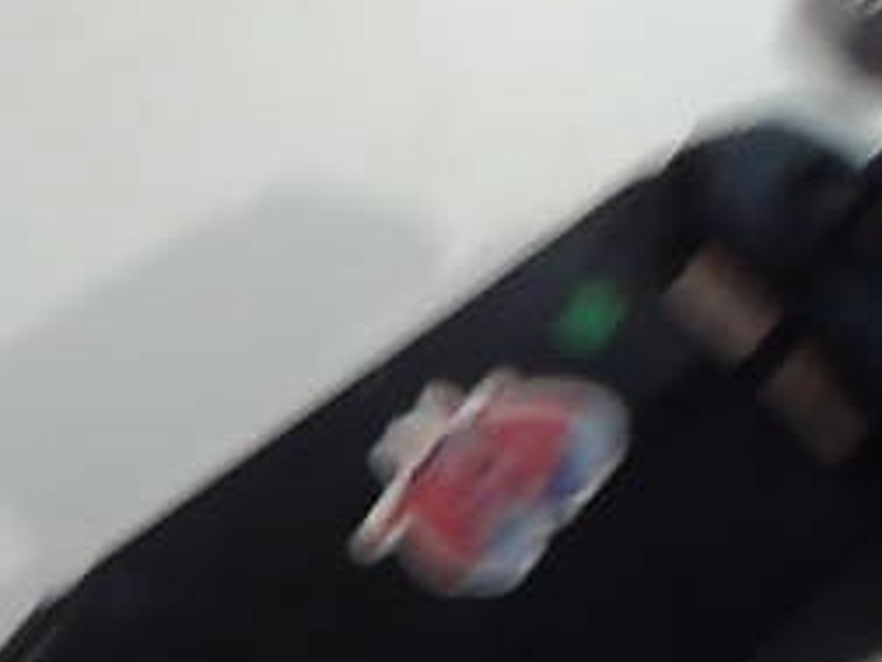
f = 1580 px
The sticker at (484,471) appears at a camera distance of 26.7 centimetres.
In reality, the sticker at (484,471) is 3.1 centimetres wide.
